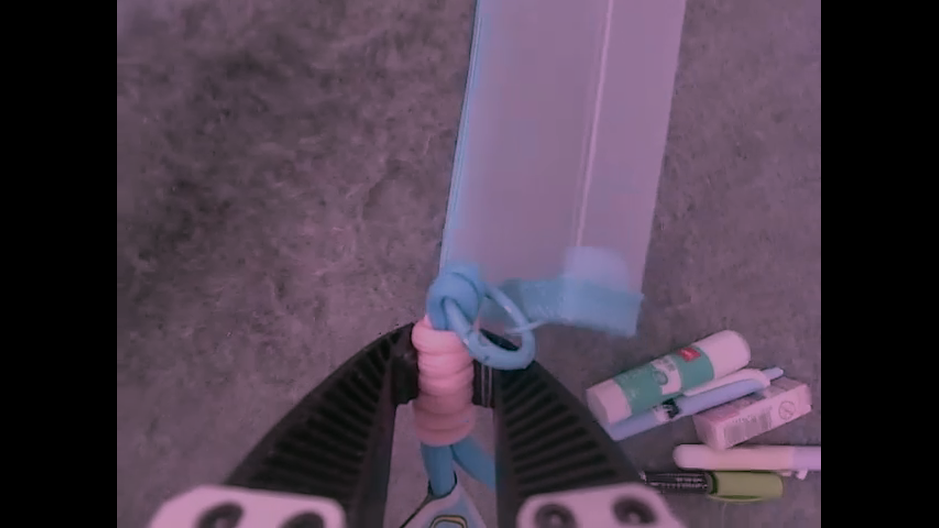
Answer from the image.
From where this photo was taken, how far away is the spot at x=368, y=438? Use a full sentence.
The scene depth at the spot at x=368, y=438 is 91 mm.
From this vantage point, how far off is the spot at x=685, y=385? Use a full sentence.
The range from the camera to the spot at x=685, y=385 is 240 mm.
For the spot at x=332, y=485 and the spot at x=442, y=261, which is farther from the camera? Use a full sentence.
From the camera's viewpoint, the farther of the spot at x=332, y=485 and the spot at x=442, y=261 is the spot at x=442, y=261.
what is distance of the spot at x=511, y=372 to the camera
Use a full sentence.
In this image, the depth of the spot at x=511, y=372 is roughly 112 mm.
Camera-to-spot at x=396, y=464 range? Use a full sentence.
The camera is separated from the spot at x=396, y=464 by 225 mm.
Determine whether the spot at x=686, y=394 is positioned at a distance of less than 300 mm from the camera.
Yes.
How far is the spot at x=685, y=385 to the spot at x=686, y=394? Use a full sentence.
Taking depth into account, the spot at x=685, y=385 and the spot at x=686, y=394 are 7 mm apart.
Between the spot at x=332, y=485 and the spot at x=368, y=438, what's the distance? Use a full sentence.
A string stretched from the spot at x=332, y=485 to the spot at x=368, y=438 would measure 12 mm.
